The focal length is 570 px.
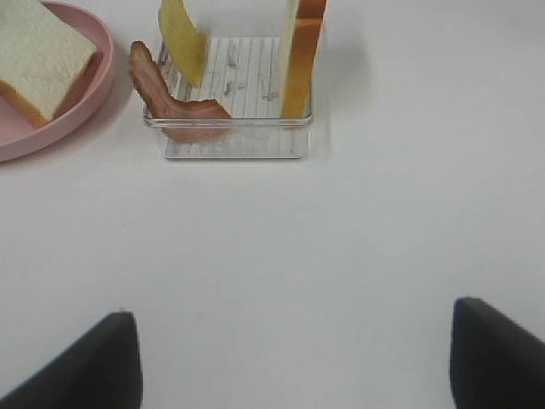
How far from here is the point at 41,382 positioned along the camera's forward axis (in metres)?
0.090

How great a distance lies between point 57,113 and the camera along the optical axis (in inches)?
20.09

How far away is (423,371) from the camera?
35.4 centimetres

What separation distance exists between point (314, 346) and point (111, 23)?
0.414m

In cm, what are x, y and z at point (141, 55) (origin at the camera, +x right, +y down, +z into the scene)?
(-9.9, -11.3, 43.7)

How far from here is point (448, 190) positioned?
1.451ft

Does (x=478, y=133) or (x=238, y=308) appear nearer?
(x=238, y=308)

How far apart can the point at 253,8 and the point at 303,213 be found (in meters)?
0.235

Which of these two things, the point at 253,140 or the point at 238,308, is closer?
the point at 238,308

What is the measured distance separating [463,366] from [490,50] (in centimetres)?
50.0

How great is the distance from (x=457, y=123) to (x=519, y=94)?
7.0 centimetres

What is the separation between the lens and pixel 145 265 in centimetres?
41.4

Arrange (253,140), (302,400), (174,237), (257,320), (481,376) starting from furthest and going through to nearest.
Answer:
1. (253,140)
2. (174,237)
3. (257,320)
4. (302,400)
5. (481,376)

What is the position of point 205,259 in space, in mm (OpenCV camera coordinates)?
(-48, 40, 414)

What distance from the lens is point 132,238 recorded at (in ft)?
1.409

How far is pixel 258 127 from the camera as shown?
1.466ft

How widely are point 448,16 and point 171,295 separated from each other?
1.322ft

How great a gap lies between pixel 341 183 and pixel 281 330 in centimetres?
13.4

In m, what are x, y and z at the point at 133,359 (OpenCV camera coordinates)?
(-0.028, 0.031, 0.116)

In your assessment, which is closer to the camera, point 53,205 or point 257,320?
point 257,320

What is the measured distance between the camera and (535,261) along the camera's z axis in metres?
0.399

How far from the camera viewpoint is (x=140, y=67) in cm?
43.7

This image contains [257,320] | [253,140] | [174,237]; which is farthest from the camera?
[253,140]
